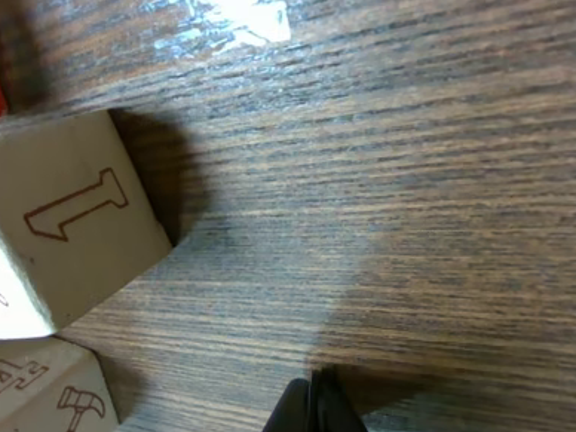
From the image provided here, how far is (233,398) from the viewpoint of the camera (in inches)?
4.36

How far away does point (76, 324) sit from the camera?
0.426ft

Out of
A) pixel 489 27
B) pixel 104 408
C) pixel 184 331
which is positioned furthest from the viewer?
pixel 104 408

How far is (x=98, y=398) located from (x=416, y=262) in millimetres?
100

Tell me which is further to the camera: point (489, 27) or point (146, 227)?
point (146, 227)

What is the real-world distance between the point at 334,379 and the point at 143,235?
4.5cm

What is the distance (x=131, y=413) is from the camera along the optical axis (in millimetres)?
137

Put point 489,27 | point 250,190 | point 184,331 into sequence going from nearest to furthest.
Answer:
point 489,27 < point 250,190 < point 184,331

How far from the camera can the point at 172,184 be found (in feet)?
0.300

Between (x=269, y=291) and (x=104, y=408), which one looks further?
(x=104, y=408)

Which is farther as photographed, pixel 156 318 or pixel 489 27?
pixel 156 318

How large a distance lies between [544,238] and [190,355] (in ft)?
0.264

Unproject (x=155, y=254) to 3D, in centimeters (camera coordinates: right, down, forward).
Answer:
(-2.5, 0.7, 9.3)

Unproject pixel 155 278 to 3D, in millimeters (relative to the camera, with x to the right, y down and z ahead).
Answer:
(-29, 14, 106)

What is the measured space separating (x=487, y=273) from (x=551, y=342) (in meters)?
0.014

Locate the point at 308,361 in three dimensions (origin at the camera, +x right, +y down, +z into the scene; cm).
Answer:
(0.4, 2.9, 9.4)

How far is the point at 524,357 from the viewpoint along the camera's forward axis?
0.071m

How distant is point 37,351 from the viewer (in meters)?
0.133

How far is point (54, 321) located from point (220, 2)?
5.5 centimetres

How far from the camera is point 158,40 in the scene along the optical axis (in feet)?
0.262

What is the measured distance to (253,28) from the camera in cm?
7.1

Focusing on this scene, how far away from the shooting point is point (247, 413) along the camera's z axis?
11.0 centimetres

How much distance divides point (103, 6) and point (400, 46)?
0.169 feet
